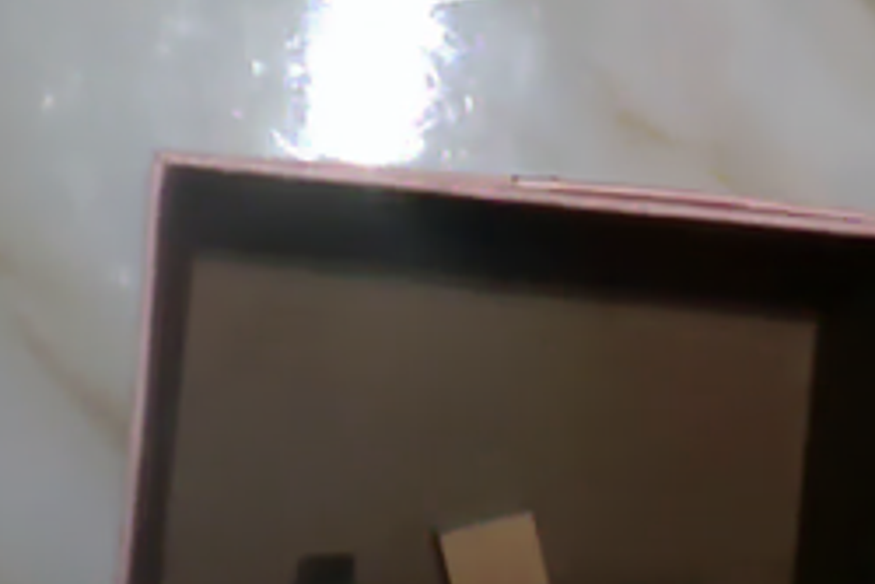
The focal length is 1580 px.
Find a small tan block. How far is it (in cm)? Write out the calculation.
Position in the image: (491, 550)
Edge pixels: (448, 582), (539, 559)
Size in the image = sqrt((539 - 448)**2 + (582 - 559)**2) = 94 px
True size ~ 2.1 cm
Depth = focal length * true size / size in the image = 1580 * 2.1 / 94 = 35.3 cm
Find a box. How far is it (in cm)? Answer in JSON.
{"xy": [631, 365], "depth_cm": 35.7}
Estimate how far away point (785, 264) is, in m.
0.352
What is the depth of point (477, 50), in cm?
36.5
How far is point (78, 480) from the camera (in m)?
0.357
